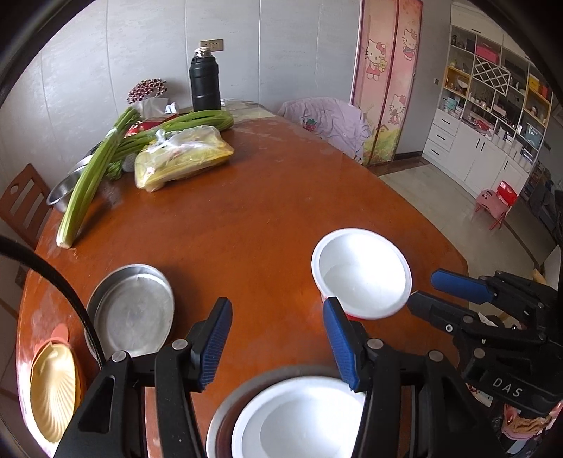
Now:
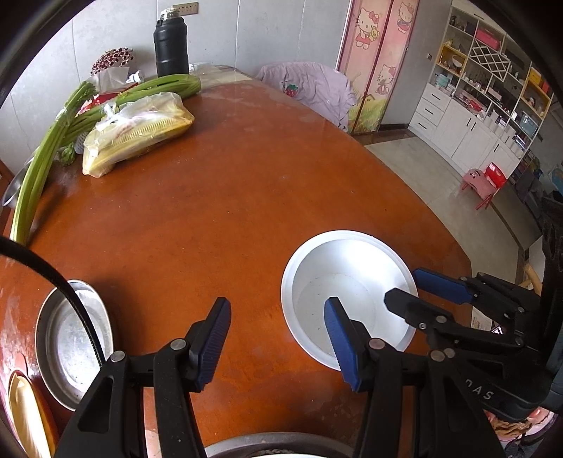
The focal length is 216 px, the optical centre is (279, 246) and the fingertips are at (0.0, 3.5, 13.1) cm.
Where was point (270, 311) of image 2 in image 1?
[301, 289]
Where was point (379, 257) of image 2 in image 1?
[383, 249]
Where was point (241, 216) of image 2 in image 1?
[277, 225]
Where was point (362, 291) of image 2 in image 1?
[372, 279]
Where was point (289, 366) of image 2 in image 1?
[315, 329]
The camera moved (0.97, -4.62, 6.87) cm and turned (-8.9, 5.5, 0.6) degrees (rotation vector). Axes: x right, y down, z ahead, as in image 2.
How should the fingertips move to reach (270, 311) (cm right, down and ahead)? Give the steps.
In image 1: (301, 289)
Lens distortion: small
With the camera's turn undone = (301, 289) rotated by (8.9, -5.5, -0.6) degrees = (280, 255)
Disparity in y = 255 - 311 = -56 px
Pixels from centre = 255 - 246 = 9 px
Depth = (focal length · move down - pixels from centre · move ahead) / disparity = (216 · (-4.62) - 9 · 6.87) / (-56) = (-997.92 - 61.83) / (-56) = -1059.75 / (-56) = 18.9 cm
Right of the camera ≈ -0.8 cm
Down from the camera ≈ 5.9 cm
From the fingertips = (right, down, depth) - fingertips = (-0.8, 5.9, 18.9) - (0.0, 3.5, 13.1) = (-0.8, 2.4, 5.8) cm
Between the fingers? no
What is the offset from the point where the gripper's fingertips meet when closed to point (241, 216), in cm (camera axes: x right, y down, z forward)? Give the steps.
In image 1: (277, 225)
Lens distortion: small
With the camera's turn undone = (277, 225) rotated by (8.9, -5.5, -0.6) degrees = (255, 190)
Disparity in y = 190 - 216 = -26 px
Pixels from centre = 190 - 246 = -56 px
Depth = (focal length · move down - pixels from centre · move ahead) / disparity = (216 · (-4.62) - (-56) · 6.87) / (-26) = (-997.92 - (-384.72)) / (-26) = -613.2 / (-26) = 23.6 cm
Right of the camera = (x - centre x) · depth / focal length = (241 - 279) · 23.6 / 216 = -4.2 cm
Down from the camera = (y - centre y) · depth / focal length = (216 - 246) · 23.6 / 216 = -3.3 cm
From the fingertips = (right, down, depth) - fingertips = (-4.2, -3.3, 23.6) - (0.0, 3.5, 13.1) = (-4.2, -6.8, 10.5) cm
Between the fingers? no
